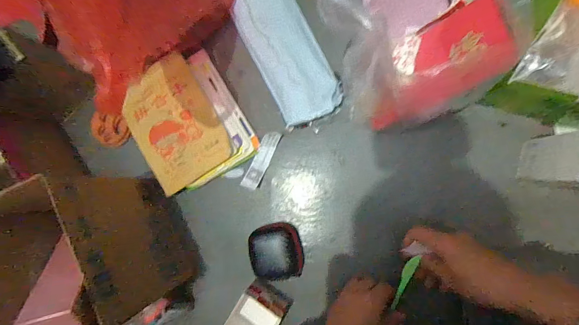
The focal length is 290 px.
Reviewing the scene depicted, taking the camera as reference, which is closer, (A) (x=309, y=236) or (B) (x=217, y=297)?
(A) (x=309, y=236)

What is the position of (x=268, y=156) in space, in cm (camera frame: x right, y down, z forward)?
(-3.2, -1.0, 44.2)

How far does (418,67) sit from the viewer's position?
359mm

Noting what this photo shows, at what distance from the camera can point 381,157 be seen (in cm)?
41.7

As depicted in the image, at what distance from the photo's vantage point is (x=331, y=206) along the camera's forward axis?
435 mm

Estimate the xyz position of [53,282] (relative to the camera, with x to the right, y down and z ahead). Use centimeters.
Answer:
(-23.4, 11.9, 29.0)

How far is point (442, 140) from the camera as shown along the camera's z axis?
405mm

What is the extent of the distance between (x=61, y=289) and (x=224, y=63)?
1.166ft

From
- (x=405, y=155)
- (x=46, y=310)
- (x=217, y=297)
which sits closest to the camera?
(x=46, y=310)

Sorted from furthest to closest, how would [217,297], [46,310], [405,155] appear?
[217,297], [405,155], [46,310]

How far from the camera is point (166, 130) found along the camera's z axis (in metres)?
0.449

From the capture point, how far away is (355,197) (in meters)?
0.428

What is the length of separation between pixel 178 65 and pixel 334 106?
252 mm

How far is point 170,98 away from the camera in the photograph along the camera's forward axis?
0.453 meters

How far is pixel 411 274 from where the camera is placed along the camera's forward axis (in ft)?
1.200

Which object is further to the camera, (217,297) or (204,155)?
(217,297)

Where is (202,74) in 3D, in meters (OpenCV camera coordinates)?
(-0.137, -0.137, 0.460)

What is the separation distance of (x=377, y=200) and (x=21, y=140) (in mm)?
443

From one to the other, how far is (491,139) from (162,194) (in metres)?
0.477

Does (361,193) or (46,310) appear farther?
(361,193)

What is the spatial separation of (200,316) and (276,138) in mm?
303

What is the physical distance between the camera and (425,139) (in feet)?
1.341

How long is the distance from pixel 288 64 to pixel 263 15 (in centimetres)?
8.6
